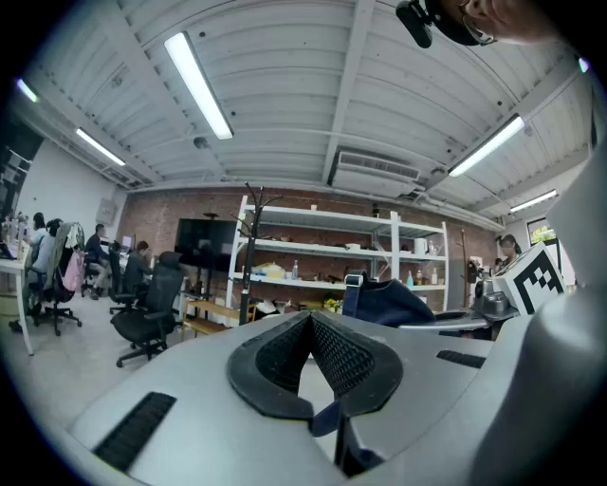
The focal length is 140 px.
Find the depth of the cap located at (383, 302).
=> About 164 mm
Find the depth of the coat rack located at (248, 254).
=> About 918 mm
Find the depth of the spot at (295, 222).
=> About 2156 mm
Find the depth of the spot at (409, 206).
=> About 2462 mm
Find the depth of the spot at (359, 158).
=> About 1711 mm
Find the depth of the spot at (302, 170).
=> About 2413 mm
